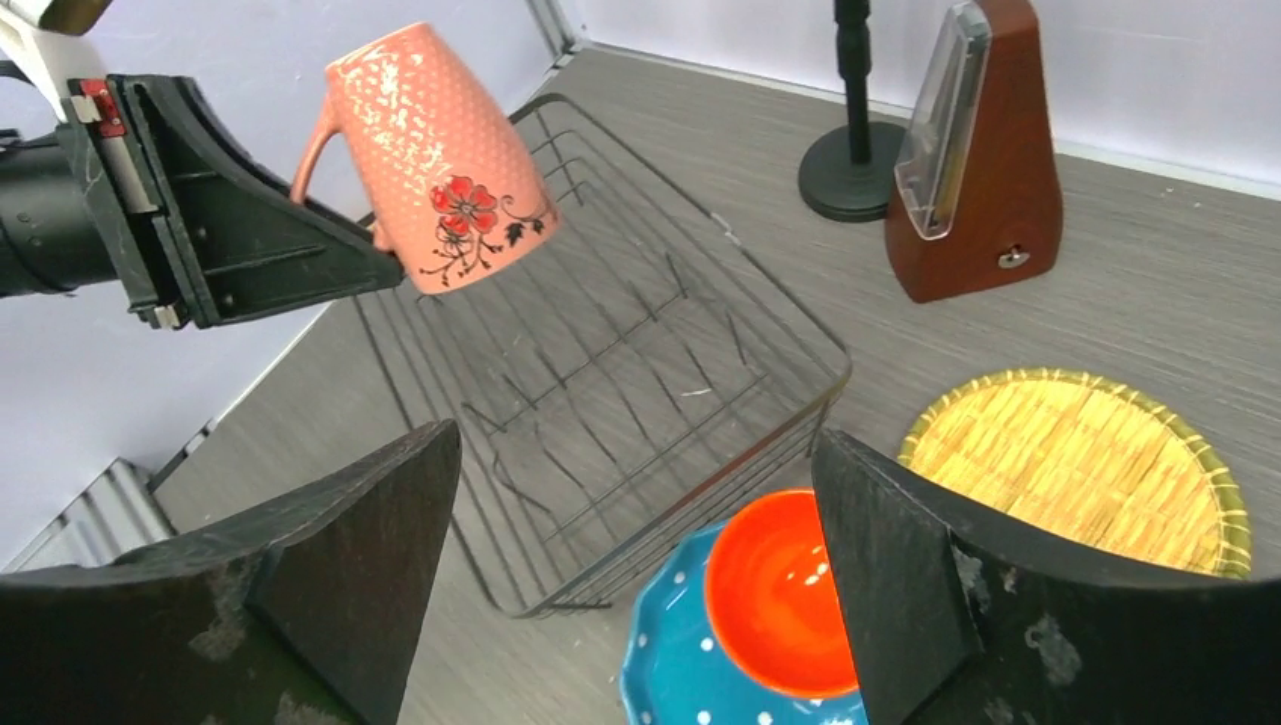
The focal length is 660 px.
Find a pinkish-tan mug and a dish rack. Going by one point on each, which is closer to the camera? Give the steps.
Pinkish-tan mug: pixel (464, 210), depth ≈ 28.7 cm
Dish rack: pixel (633, 370), depth ≈ 54.9 cm
Comparison: 28.7 < 54.9
Closer to the camera: pinkish-tan mug
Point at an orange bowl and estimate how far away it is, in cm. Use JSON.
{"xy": [771, 589], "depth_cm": 37.9}
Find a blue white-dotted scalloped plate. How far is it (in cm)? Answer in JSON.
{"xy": [682, 683], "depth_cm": 40.4}
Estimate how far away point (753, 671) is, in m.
0.343
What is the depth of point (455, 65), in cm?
28.6
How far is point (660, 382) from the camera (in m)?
0.533
